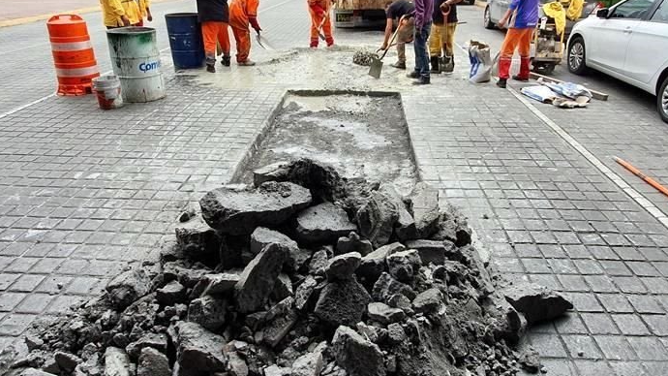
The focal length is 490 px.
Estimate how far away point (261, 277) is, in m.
2.506
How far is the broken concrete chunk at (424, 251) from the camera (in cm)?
301.8
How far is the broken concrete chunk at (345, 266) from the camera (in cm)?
251.4
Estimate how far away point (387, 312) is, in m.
2.354
